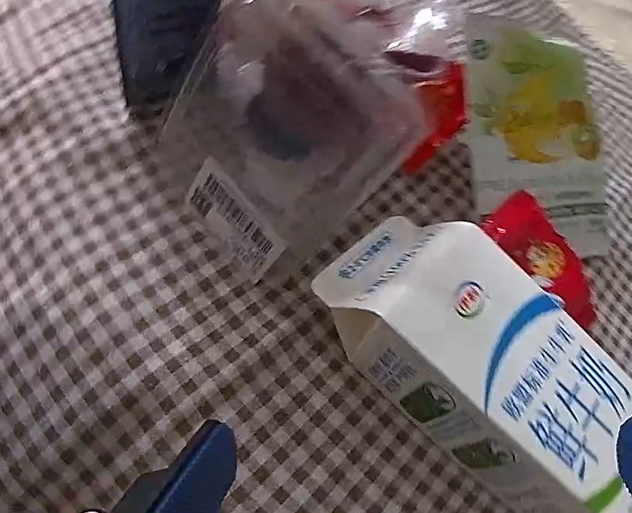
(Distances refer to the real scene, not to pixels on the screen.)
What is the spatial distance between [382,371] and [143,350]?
112 mm

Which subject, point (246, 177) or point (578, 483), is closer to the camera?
point (578, 483)

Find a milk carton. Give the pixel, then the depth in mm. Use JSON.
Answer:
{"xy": [493, 385], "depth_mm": 173}

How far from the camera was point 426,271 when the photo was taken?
19.6cm

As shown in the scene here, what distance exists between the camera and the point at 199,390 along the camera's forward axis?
20.6cm

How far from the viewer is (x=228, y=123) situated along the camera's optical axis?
236 mm

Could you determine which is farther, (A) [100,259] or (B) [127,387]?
(A) [100,259]

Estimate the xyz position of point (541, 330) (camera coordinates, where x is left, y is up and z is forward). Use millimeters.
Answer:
(-97, -32, 187)

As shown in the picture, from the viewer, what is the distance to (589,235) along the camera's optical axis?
299mm

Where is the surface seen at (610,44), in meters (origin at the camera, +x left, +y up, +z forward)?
(-0.369, 0.294, 0.490)

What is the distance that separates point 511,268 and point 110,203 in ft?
0.680

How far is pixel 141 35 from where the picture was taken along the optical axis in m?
0.227

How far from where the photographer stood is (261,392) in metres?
0.215

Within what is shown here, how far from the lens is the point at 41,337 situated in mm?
199

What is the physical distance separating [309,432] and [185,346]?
2.77 inches

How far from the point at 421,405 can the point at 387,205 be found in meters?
0.135

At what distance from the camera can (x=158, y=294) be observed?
8.80 inches

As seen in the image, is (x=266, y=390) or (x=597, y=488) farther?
(x=266, y=390)
